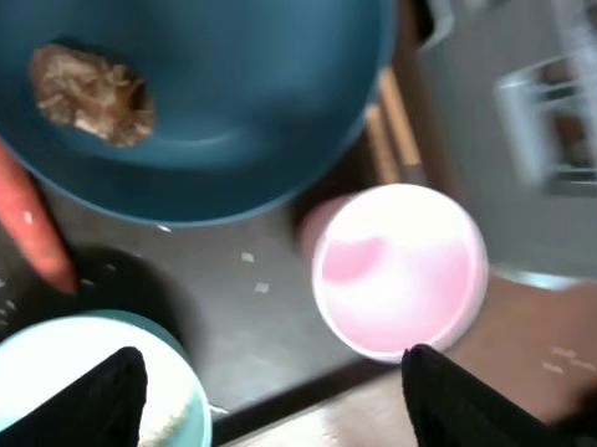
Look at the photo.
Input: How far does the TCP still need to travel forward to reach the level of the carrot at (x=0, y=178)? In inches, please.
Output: 4.8 in.
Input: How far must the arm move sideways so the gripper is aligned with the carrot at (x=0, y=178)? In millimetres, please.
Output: 139 mm left.
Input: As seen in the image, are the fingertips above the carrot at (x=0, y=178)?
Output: No.
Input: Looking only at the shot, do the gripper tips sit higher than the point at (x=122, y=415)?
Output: Yes.
